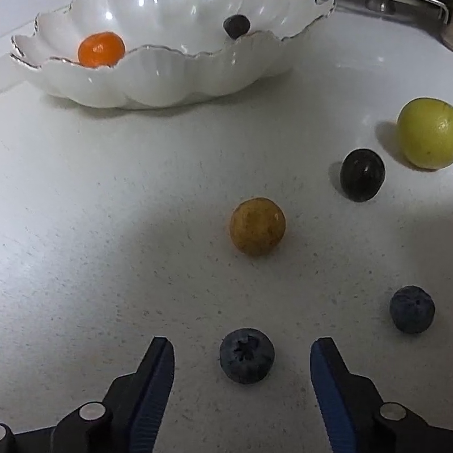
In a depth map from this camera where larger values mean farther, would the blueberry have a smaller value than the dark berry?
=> Yes.
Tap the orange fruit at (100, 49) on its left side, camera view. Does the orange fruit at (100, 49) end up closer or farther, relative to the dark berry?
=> Closer.
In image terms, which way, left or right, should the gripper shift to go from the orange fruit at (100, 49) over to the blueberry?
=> Right.
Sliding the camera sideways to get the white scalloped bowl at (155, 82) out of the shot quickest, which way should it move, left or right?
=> Right.
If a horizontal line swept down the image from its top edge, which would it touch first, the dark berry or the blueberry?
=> The dark berry.
